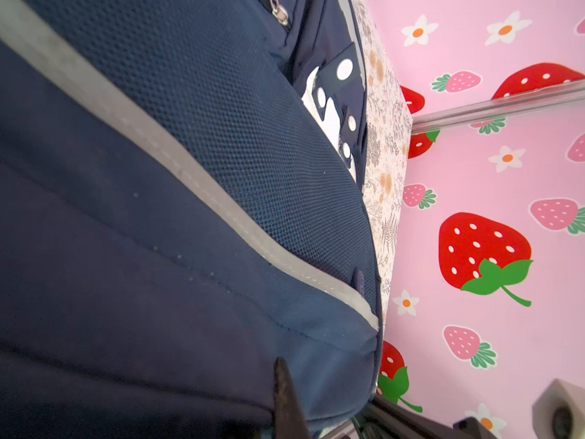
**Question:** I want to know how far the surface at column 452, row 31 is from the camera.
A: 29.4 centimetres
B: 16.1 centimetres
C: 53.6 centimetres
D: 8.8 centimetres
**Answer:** C

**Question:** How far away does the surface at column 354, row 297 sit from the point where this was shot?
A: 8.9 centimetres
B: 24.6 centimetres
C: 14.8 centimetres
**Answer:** C

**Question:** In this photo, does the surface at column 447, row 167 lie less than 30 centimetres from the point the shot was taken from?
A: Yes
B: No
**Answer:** B

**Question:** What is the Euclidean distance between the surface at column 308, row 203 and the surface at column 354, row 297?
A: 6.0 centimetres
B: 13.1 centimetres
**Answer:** A

